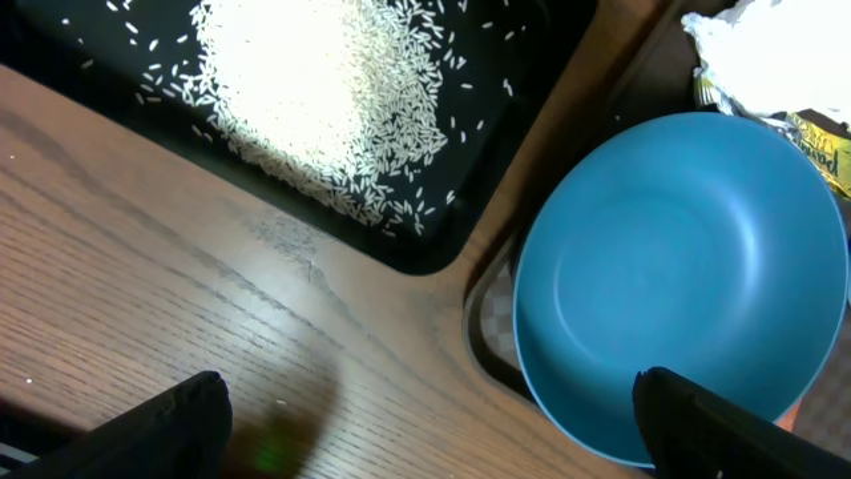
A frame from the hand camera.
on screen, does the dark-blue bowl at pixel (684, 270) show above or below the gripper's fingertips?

Above.

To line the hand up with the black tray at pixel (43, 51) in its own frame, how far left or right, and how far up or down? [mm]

199 millimeters left, 63 millimeters up.

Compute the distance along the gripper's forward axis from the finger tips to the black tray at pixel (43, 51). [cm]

Roughly 17.1 centimeters.

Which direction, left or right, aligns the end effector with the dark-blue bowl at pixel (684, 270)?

Right.

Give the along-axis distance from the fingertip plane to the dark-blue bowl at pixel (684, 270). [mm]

Roughly 177 millimeters.

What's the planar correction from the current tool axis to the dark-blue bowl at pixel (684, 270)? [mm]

170 millimeters right, 71 millimeters down.

